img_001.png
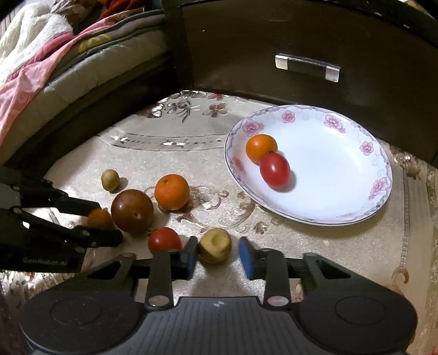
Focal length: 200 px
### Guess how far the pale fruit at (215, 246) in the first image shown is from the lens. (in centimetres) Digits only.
13.5

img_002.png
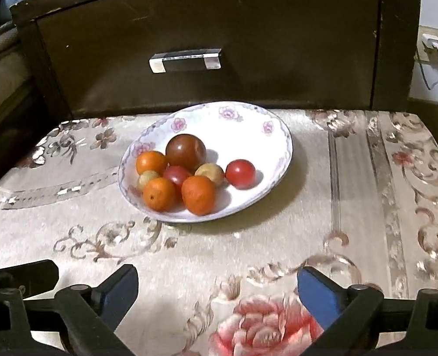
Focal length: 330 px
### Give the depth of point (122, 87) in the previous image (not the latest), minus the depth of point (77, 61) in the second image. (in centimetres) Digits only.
-10.5

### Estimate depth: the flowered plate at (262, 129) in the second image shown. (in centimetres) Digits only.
35.5

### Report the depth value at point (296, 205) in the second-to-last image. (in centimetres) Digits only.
17.7

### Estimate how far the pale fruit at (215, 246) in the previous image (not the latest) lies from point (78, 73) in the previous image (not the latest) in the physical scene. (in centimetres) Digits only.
33.0

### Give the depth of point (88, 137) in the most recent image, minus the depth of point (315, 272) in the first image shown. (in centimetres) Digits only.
37.8

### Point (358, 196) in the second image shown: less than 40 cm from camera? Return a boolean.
True

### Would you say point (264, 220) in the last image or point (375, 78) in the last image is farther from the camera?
point (375, 78) in the last image

